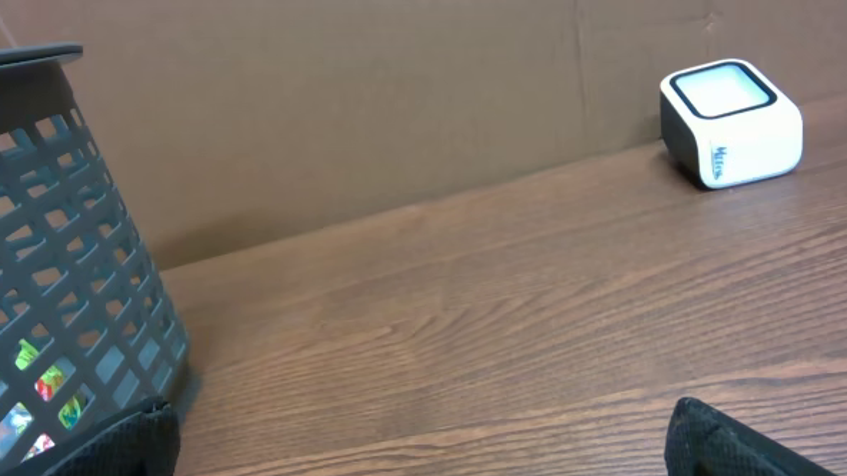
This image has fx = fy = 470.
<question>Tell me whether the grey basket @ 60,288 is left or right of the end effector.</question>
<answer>Left</answer>
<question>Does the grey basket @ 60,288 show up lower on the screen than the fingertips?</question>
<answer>No</answer>
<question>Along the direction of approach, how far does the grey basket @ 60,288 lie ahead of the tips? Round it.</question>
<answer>Around 17 cm</answer>
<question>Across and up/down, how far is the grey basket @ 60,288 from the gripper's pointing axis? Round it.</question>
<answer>Left by 21 cm, then down by 6 cm</answer>
